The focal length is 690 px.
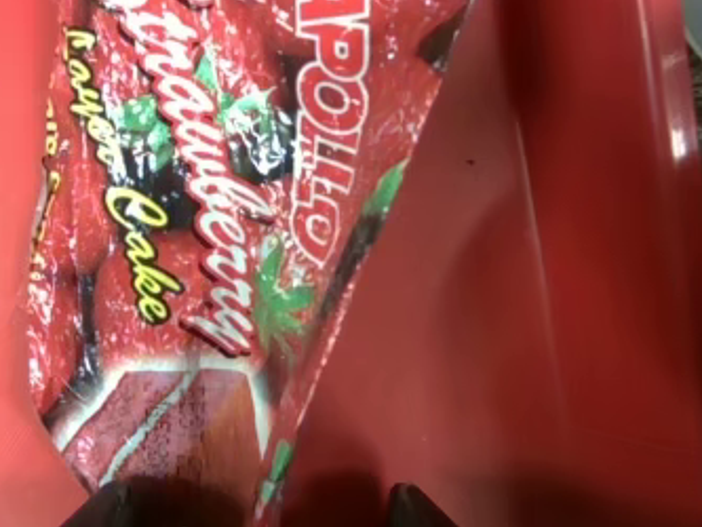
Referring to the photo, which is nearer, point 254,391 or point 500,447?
point 254,391

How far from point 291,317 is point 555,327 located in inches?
1.73

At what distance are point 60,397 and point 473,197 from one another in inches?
2.44

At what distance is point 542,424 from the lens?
4.07 inches

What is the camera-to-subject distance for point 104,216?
0.075 m

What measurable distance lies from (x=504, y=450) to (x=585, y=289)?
26mm

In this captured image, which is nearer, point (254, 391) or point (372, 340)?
point (254, 391)

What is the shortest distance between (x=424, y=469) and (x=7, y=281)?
6.6cm

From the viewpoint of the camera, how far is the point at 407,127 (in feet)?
0.248

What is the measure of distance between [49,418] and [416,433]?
0.051m

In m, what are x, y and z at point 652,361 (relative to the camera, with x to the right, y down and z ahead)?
(0.037, 0.012, 0.091)

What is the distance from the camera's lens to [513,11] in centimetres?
9.8

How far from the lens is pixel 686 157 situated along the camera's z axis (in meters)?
0.086

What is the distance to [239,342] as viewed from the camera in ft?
0.251

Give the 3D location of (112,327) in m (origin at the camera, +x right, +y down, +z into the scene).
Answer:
(-0.028, 0.008, 0.078)

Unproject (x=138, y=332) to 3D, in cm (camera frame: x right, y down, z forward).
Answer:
(-2.5, 0.8, 7.7)

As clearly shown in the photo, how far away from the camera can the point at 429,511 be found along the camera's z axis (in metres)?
0.084

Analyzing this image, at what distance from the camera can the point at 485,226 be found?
100 mm

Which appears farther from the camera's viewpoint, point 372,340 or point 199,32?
point 372,340

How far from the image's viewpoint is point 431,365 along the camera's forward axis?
0.330 ft
